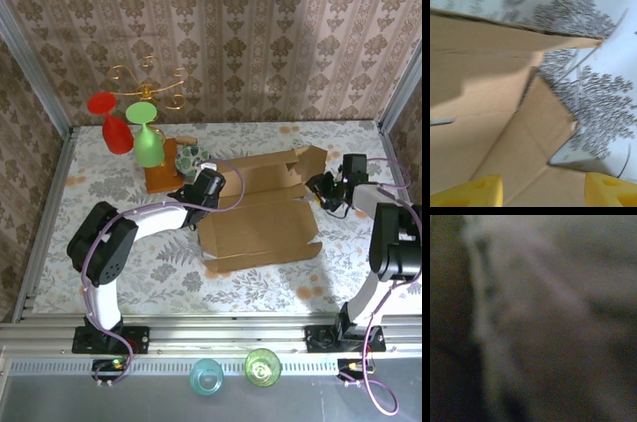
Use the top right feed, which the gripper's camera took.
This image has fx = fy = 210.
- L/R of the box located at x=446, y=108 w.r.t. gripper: left
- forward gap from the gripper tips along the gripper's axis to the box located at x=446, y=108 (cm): 4.6
